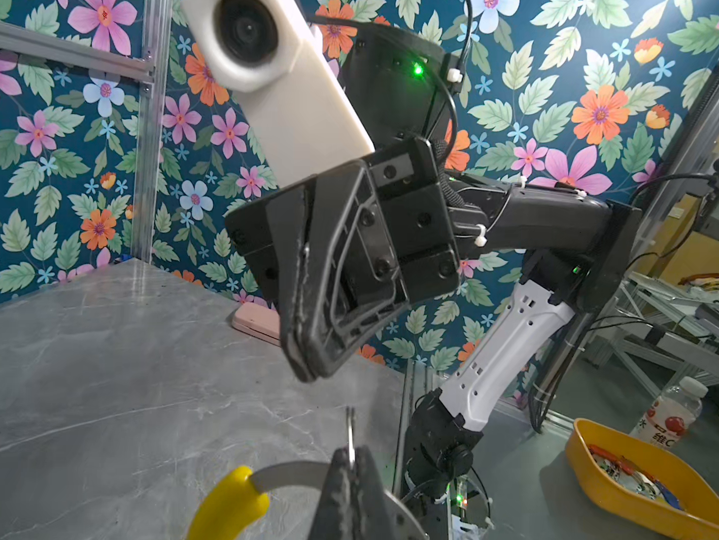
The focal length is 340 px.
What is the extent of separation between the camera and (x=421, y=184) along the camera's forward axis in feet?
0.55

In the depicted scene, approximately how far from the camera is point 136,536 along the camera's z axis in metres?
0.36

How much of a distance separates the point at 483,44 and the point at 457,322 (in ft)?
1.69

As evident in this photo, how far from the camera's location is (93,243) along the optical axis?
0.75 meters

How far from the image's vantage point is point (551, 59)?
1.950 ft

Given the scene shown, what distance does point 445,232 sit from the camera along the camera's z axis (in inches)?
6.72

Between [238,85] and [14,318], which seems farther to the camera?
[14,318]

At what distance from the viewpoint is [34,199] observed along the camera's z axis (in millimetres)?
603

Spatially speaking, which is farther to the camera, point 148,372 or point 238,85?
point 148,372

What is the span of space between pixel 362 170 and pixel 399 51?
0.10 meters

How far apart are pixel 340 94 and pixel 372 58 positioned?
0.08 metres

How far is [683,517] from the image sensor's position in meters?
0.56

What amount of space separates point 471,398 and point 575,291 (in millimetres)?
179

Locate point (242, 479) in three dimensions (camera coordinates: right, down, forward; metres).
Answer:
(-0.043, 0.072, 0.125)

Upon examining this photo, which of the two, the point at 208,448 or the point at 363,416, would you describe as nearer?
the point at 208,448

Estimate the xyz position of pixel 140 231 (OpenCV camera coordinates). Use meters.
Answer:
(-0.547, -0.090, 0.846)

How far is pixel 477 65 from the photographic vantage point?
61.8cm

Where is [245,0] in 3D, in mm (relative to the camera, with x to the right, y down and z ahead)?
(-41, -89, 121)

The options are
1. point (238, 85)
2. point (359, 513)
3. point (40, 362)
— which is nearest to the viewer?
point (359, 513)

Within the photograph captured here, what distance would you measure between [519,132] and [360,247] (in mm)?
620

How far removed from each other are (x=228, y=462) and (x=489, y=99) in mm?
705

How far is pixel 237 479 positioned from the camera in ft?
0.41

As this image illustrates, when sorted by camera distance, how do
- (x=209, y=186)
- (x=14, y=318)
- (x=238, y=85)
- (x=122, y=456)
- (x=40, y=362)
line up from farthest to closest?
(x=209, y=186), (x=14, y=318), (x=40, y=362), (x=122, y=456), (x=238, y=85)
